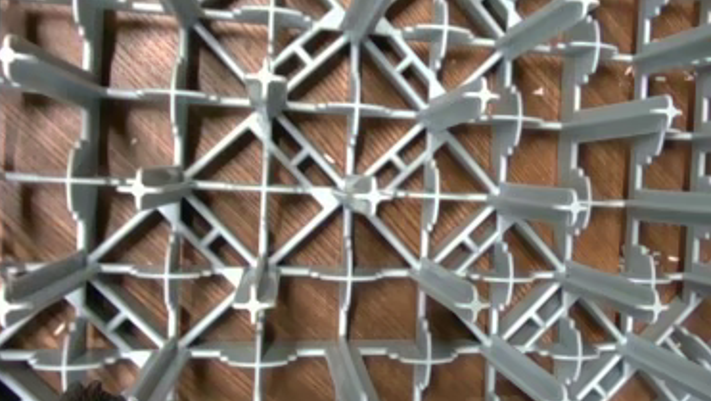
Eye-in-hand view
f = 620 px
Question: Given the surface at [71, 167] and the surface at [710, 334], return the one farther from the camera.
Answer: the surface at [710, 334]

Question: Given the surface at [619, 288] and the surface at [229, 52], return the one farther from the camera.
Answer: the surface at [229, 52]

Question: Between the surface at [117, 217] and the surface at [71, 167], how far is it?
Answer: roughly 35 mm

